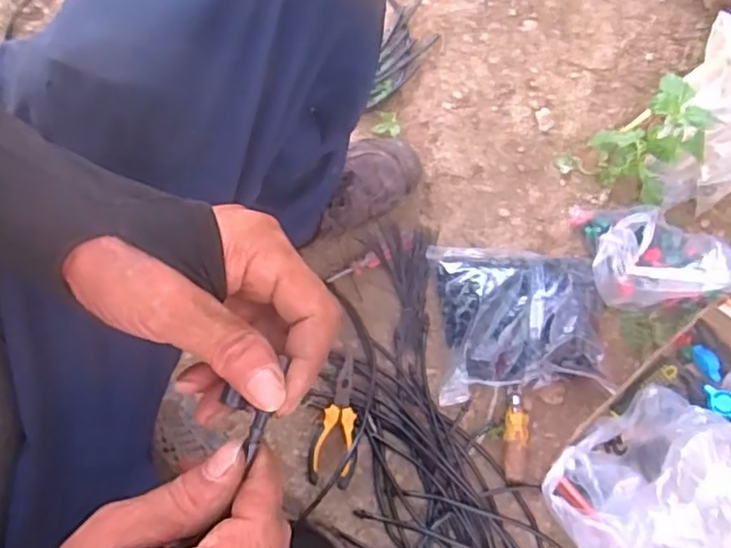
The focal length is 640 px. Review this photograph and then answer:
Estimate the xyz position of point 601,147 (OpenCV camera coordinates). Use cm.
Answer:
(30.2, -16.2, 82.2)

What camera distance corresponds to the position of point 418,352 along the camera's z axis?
2.629ft

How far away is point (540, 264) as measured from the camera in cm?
78.3

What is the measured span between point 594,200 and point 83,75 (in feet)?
2.223

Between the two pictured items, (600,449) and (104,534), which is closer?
(104,534)

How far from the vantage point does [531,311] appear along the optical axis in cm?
75.2

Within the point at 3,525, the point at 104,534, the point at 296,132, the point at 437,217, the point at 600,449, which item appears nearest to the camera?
the point at 104,534

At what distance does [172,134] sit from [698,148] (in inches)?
27.60

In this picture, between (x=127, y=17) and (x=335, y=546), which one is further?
(x=335, y=546)

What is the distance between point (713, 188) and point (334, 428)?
561 mm

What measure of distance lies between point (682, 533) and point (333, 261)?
0.473m

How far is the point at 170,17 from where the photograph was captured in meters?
0.348

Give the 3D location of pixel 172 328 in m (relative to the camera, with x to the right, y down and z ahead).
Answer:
(-0.074, 0.021, 0.245)

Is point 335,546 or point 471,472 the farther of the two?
point 471,472

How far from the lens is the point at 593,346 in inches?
29.16

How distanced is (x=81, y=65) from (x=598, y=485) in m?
0.657

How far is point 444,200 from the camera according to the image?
0.840 meters

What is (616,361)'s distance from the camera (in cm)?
82.3

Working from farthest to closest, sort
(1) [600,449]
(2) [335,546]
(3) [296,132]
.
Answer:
(1) [600,449] > (2) [335,546] > (3) [296,132]

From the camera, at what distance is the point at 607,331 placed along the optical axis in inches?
32.07

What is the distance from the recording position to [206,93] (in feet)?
1.163

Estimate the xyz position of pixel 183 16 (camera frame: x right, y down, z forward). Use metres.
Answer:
(-0.099, -0.140, 0.349)
